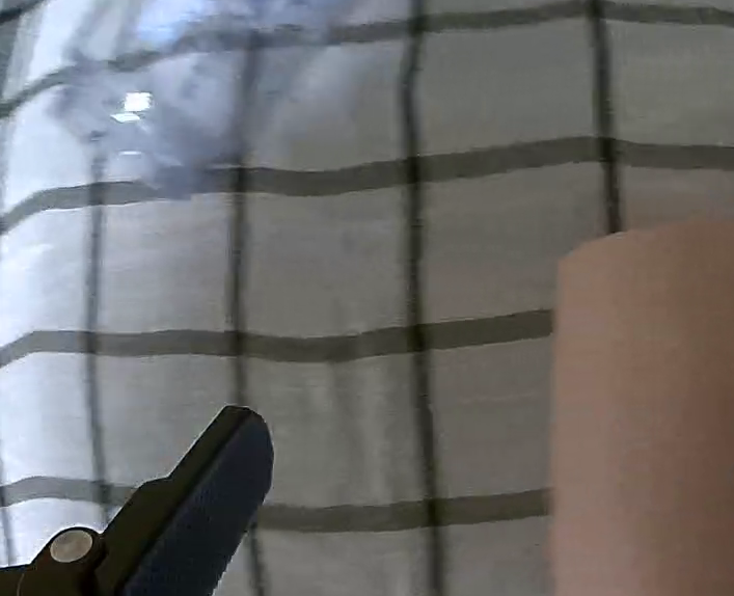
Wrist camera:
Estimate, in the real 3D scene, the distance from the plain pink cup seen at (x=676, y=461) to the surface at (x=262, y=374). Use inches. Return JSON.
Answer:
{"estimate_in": 5.0}
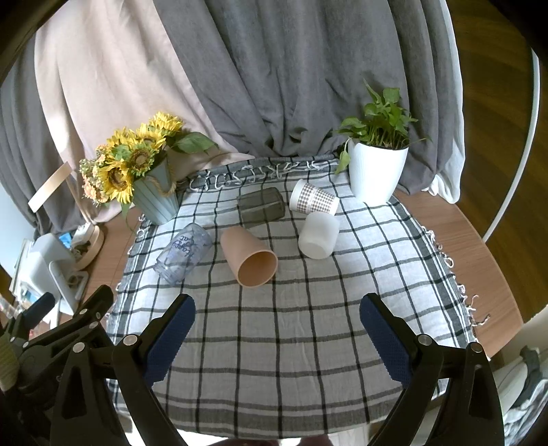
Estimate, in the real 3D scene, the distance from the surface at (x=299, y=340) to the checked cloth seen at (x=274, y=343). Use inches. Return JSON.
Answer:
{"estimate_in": 1.5}
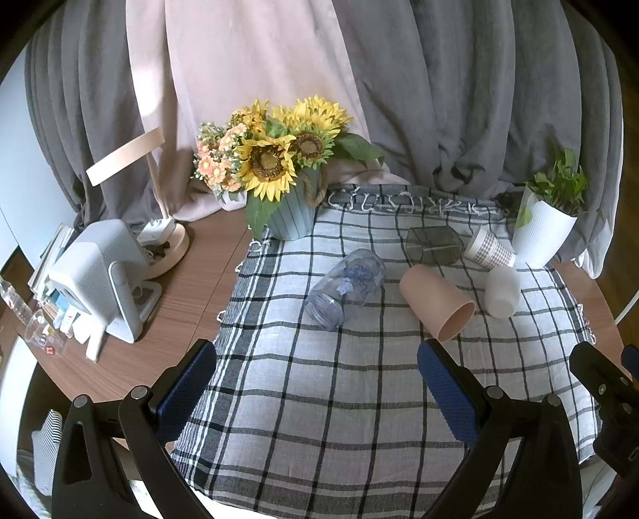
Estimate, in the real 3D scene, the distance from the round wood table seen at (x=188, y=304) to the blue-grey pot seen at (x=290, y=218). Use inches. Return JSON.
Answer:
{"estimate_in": 9.8}
